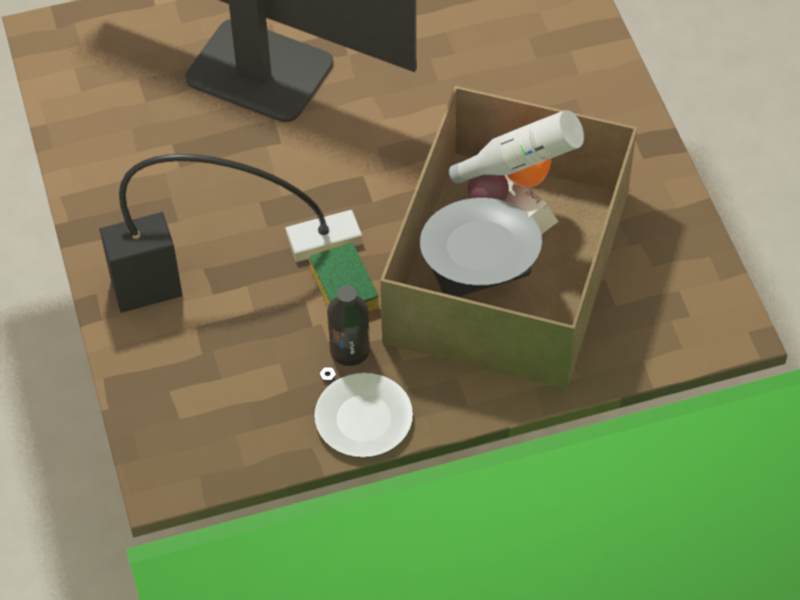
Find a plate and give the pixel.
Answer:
(363, 414)

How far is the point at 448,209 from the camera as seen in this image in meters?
3.126

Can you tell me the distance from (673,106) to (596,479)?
2104 mm

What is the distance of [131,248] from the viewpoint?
306.5 cm

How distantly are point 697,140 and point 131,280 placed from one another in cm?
172.1

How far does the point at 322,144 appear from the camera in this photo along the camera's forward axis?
11.024ft

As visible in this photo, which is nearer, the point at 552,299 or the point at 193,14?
the point at 552,299

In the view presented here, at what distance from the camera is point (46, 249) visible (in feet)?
13.969

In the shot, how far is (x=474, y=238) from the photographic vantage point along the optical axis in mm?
3093

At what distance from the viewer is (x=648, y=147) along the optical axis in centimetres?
335.0

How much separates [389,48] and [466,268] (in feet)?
1.378

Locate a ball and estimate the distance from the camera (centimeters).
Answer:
(488, 187), 314.0 centimeters

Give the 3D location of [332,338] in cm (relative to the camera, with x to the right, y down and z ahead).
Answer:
(-10.4, 5.9, 306.4)

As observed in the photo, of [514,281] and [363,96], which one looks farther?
[363,96]

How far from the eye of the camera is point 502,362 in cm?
307.2

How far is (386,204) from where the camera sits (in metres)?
3.287

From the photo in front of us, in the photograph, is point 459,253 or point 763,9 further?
point 763,9

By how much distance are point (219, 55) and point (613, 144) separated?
728mm

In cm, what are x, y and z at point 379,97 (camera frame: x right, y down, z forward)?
(-3.5, -34.7, 341.8)
